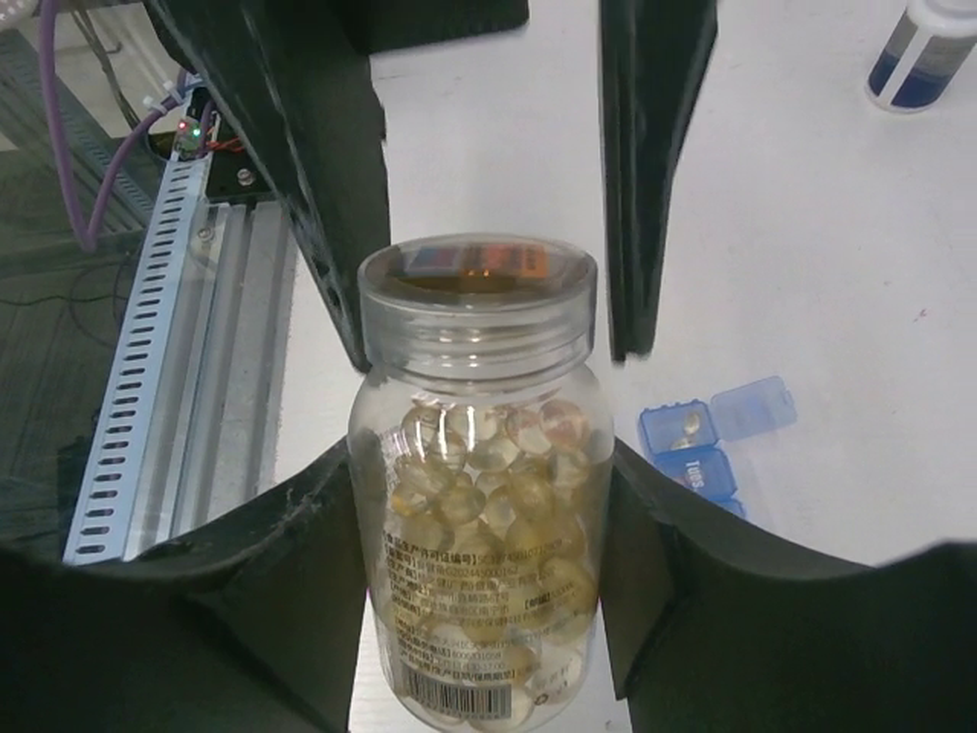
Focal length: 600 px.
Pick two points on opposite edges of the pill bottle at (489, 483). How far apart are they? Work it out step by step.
True span ~ 4.6 cm
Endpoints: (354, 483), (608, 483)
Span in pixels = 608 - 354 = 254 px
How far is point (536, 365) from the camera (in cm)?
9.0
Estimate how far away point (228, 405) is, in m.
0.389
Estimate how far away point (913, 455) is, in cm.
33.0
